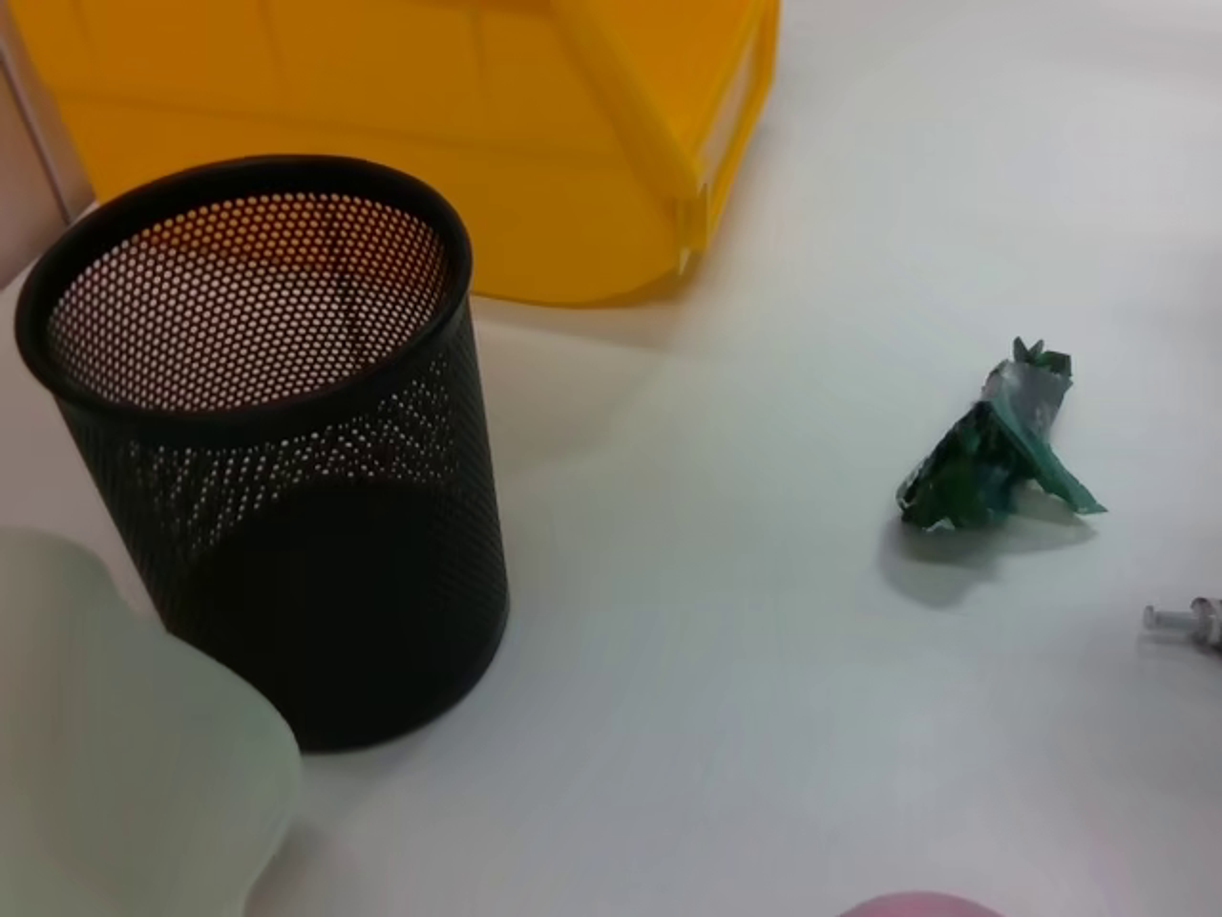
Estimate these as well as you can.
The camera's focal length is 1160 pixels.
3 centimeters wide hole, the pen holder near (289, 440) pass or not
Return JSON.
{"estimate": false}

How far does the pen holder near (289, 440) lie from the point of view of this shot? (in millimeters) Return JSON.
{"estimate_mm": 195}

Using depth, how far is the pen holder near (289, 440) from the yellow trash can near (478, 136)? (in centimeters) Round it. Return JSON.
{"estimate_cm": 16}

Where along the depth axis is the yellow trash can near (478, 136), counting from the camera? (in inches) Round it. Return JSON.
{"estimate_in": 13}

